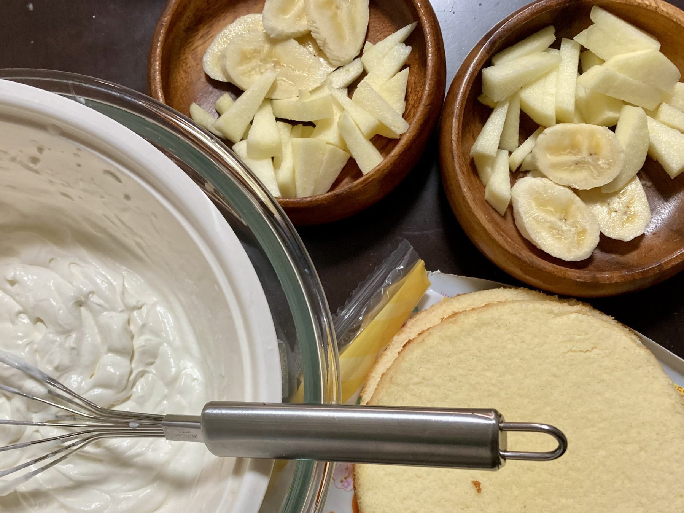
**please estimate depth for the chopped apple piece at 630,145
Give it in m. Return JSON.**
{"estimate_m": 0.35}

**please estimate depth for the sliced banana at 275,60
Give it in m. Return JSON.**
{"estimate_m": 0.37}

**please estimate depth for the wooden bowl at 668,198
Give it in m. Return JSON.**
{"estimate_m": 0.37}

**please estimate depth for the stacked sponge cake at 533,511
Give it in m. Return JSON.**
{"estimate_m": 0.34}

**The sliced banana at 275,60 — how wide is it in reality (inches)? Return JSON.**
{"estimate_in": 1}

